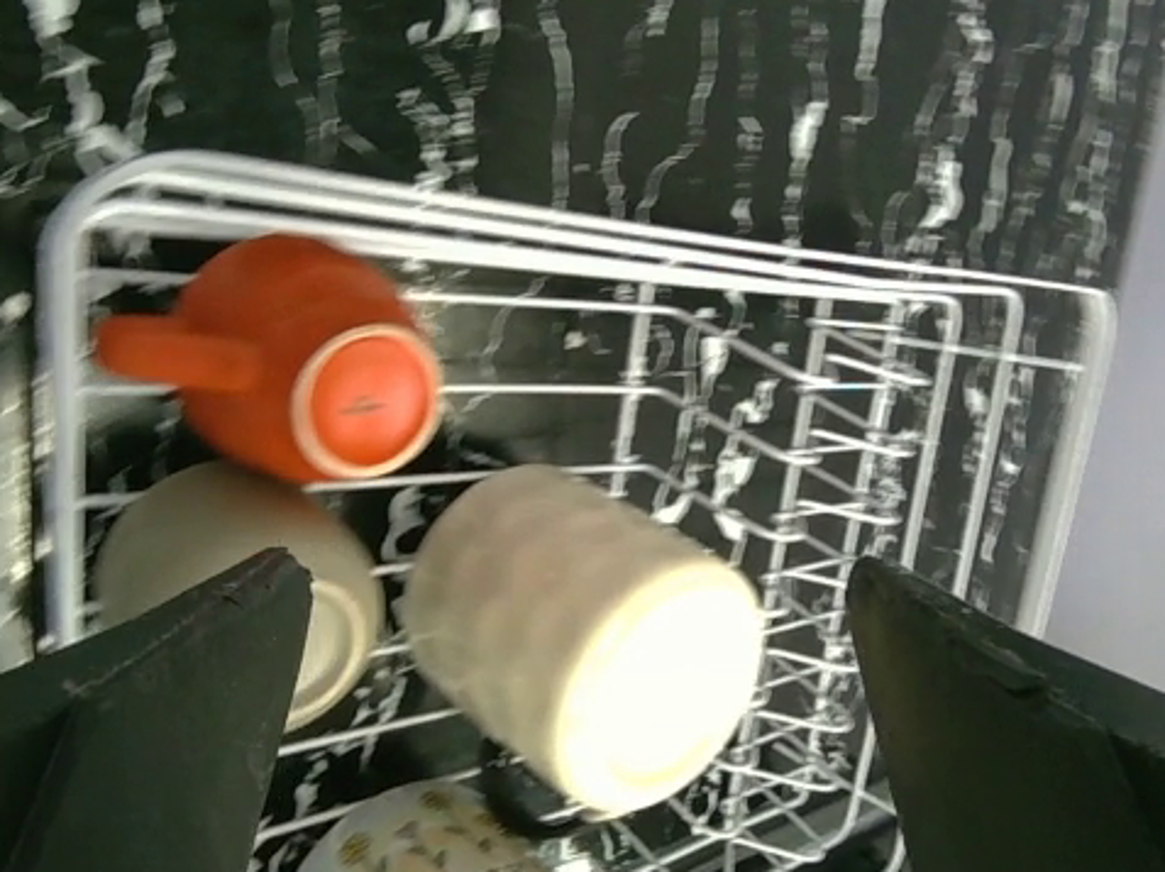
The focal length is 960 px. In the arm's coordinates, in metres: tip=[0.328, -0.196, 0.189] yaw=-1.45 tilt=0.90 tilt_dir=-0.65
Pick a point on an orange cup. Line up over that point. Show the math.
Orange cup: at (294, 355)
Spot straight below the gripper: (309, 438)
Gap right in the picture ≈ -0.001 m
Gap up in the picture ≈ 0.018 m
Picture right, in the arm's axes = (cos(yaw), sin(yaw)) = (cos(-1.45), sin(-1.45)) = (0.121, -0.993)
Picture up, in the arm's axes = (-sin(yaw), cos(yaw)) = (0.993, 0.121)
Move = gap right × picture right + gap up × picture up = -0.001 × (0.121, -0.993) + 0.018 × (0.993, 0.121) = (0.018, 0.003) m
New position = tip + move = (0.328, -0.196) + (0.018, 0.003) = (0.346, -0.193) m
Distance to move = √(0.018² + 0.003²) = 0.018 m
Lined up before moving (within 0.02 m)? 0.018 < 0.02, so yes
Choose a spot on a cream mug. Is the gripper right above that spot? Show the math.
Cream mug: at (594, 641)
Spot straight below the gripper: (309, 438)
Gap right in the picture ≈ 0.063 m
Gap up in the picture ≈ -0.061 m
Picture right, in the arm's axes = (cos(yaw), sin(yaw)) = (cos(-1.45), sin(-1.45)) = (0.121, -0.993)
Picture up, in the arm's axes = (-sin(yaw), cos(yaw)) = (0.993, 0.121)
Move = gap right × picture right + gap up × picture up = 0.063 × (0.121, -0.993) + (-0.061) × (0.993, 0.121) = (-0.053, -0.070) m
New position = tip + move = (0.328, -0.196) + (-0.053, -0.070) = (0.275, -0.266) m
Distance to move = √((-0.053)² + (-0.070)²) = 0.088 m
Lined up (within 0.02 m)? 0.088 ≥ 0.02, so no
